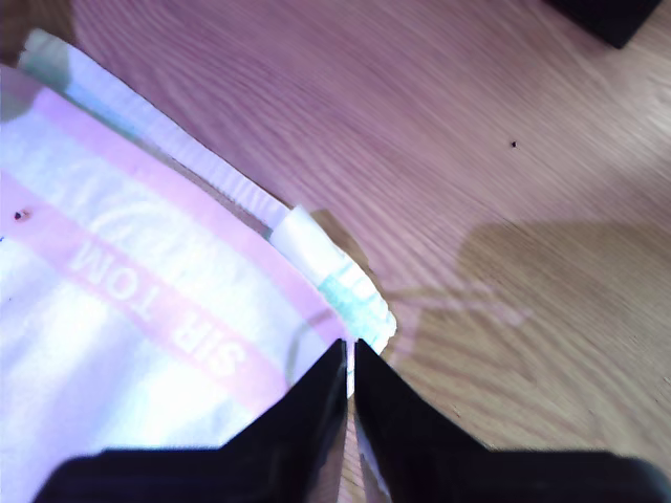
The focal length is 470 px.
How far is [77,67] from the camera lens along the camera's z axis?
235 mm

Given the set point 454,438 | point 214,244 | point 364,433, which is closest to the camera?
point 454,438

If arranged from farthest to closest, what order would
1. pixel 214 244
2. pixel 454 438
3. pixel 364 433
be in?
pixel 214 244 > pixel 364 433 > pixel 454 438

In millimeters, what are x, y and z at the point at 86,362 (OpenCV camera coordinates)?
(-113, 48, 211)

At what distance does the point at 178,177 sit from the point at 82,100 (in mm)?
72

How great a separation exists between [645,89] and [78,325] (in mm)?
286

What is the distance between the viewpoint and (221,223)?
0.210 meters

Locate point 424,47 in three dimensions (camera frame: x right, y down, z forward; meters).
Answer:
(0.040, -0.101, 0.233)

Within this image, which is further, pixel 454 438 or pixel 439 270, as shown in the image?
pixel 439 270

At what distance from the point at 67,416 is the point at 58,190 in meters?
0.100

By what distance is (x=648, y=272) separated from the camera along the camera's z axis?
8.53 inches

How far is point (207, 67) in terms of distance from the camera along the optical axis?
0.769 feet

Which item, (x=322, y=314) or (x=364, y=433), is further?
(x=322, y=314)

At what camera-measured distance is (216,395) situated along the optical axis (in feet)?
0.688

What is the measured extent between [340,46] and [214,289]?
13.2 centimetres

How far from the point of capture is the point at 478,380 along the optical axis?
212mm

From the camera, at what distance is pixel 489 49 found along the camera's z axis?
0.762 feet

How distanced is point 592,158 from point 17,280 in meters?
0.271

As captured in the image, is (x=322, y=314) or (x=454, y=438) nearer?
(x=454, y=438)

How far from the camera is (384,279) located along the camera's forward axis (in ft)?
0.720

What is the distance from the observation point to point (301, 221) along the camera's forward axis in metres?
0.218

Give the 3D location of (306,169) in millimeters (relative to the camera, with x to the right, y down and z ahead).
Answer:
(-17, -41, 227)
